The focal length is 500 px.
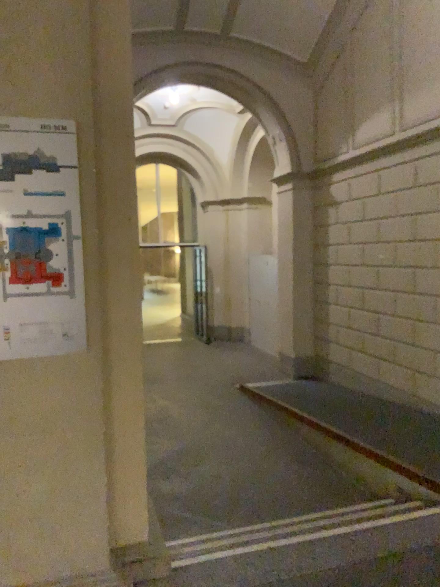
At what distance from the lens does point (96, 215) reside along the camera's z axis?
2.03 metres

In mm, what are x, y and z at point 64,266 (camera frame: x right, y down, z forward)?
(-607, -100, 1917)

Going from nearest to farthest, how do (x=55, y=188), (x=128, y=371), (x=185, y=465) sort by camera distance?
(x=55, y=188) < (x=128, y=371) < (x=185, y=465)

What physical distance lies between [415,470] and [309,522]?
93 centimetres

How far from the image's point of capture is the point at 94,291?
1.99 m

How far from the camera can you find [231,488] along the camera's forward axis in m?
4.12

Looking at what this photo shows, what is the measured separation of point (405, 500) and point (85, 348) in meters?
2.57

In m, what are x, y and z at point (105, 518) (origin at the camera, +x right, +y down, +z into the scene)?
(-0.48, 0.94, 2.06)

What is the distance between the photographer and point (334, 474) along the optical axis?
14.0 ft

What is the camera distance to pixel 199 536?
9.18 ft

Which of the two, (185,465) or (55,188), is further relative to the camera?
(185,465)

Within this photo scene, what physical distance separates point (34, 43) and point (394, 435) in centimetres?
403

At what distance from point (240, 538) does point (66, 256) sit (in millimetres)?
1900

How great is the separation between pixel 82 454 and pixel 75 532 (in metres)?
0.33

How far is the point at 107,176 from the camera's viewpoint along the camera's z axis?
82.3 inches

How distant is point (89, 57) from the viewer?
1.97 m

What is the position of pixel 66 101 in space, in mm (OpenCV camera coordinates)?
(-587, -725, 1884)

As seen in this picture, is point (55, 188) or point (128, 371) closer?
point (55, 188)

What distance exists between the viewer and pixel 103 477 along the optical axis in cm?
203

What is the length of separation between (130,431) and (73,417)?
0.30 metres

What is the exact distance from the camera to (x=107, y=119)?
207 centimetres

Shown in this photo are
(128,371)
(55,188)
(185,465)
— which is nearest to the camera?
(55,188)
